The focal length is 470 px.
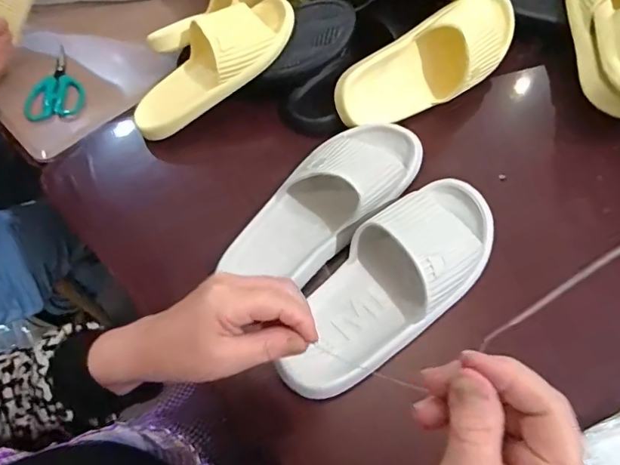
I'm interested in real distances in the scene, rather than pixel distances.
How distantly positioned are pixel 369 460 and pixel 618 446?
0.862 feet

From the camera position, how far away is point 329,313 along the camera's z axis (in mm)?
467

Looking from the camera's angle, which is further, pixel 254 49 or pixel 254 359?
pixel 254 49

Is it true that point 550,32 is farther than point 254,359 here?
Yes

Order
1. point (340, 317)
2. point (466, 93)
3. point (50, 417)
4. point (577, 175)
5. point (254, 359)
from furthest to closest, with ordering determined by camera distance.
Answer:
point (466, 93) → point (577, 175) → point (340, 317) → point (50, 417) → point (254, 359)

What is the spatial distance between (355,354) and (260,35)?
409 millimetres

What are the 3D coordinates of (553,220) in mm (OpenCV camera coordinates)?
(294, -14, 574)

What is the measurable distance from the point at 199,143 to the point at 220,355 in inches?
16.87

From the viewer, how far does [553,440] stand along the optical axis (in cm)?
20.0

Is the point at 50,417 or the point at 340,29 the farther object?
the point at 340,29

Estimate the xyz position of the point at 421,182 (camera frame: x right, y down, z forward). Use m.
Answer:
(0.132, -0.060, 0.562)

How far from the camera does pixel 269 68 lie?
1.976 ft

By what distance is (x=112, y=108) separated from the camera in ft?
2.203

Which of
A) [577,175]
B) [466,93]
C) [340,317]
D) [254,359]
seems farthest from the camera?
[466,93]

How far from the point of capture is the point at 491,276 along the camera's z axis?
0.586 m

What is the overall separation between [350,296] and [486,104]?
13.60 inches

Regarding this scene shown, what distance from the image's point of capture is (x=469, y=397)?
0.216 meters

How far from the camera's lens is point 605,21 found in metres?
0.595

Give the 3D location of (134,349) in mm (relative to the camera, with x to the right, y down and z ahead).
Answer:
(-121, 81, 317)

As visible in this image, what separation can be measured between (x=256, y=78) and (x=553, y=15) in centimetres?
43.4

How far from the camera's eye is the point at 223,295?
296 millimetres

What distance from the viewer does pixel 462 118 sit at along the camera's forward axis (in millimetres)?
627

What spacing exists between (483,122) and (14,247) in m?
0.864
